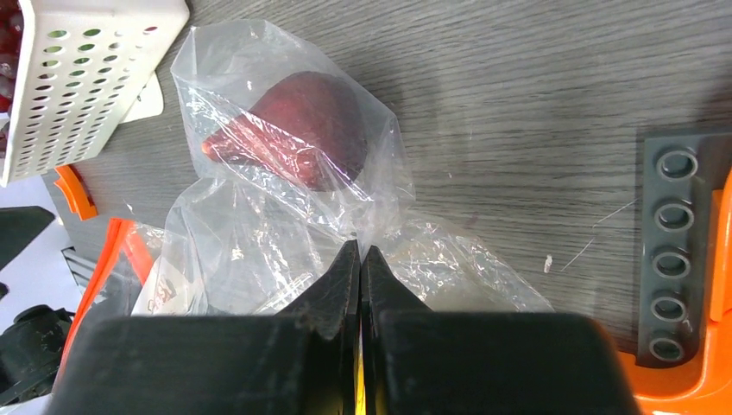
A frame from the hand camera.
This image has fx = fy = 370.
(1) depth from camera for the spot at pixel (184,135)
Solution: Roughly 0.286 meters
(2) What's the camera depth reading for the spot at pixel (29,182)?
Solution: Roughly 0.634 meters
(3) What's farther from the viewpoint: the spot at pixel (35,245) or the spot at pixel (30,41)?
Solution: The spot at pixel (35,245)
(4) 0.2 meters — is the spot at pixel (602,168) closer than that to the camera? Return a boolean.
Solution: True
